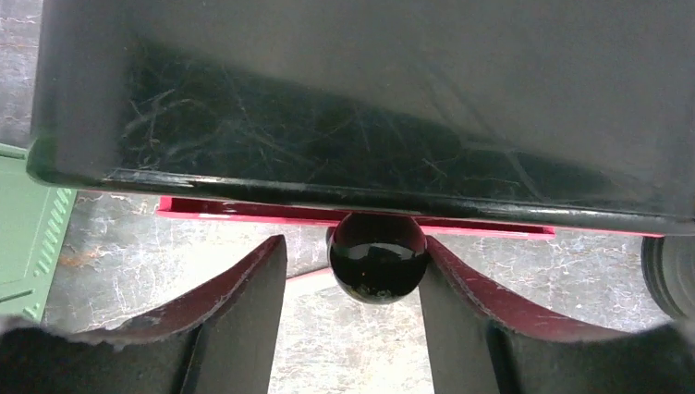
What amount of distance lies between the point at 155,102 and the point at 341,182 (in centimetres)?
4.6

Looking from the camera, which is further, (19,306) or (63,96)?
(19,306)

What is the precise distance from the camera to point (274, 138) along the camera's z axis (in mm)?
93

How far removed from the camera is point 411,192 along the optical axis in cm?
9.5

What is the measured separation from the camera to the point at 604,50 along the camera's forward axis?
0.334ft

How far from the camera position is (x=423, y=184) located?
0.096 metres

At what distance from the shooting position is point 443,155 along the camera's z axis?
96mm

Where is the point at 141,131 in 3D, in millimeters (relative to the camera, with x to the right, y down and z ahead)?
(-47, -15, 91)

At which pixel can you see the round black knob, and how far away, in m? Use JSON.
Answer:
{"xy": [377, 258], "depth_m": 0.119}

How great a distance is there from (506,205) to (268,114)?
0.061 meters

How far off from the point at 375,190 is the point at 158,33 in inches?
2.46

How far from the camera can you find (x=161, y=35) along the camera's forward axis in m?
0.093

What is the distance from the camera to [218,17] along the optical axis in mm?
95

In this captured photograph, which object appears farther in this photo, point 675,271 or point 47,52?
point 675,271

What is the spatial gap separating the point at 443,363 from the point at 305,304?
0.180 meters

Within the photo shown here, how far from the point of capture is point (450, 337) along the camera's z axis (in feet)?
0.314

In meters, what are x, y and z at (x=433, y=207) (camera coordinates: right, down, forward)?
(0.021, 0.003, 0.097)

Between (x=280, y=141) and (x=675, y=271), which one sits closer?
(x=280, y=141)
